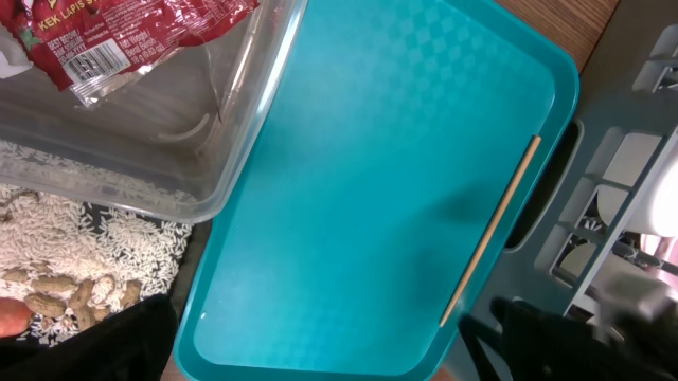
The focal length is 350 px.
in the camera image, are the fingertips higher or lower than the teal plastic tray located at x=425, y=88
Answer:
Lower
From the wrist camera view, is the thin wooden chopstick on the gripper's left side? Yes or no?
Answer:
No
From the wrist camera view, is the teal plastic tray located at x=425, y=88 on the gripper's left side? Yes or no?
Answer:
No
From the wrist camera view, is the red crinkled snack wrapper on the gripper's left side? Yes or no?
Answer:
Yes
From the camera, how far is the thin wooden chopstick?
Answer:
36.4 cm
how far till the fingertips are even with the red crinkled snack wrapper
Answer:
14.5 cm
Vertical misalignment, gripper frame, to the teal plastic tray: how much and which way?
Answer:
2.0 cm up
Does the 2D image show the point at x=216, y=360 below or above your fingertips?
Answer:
Below
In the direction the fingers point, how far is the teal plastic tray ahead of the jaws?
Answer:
24.9 cm
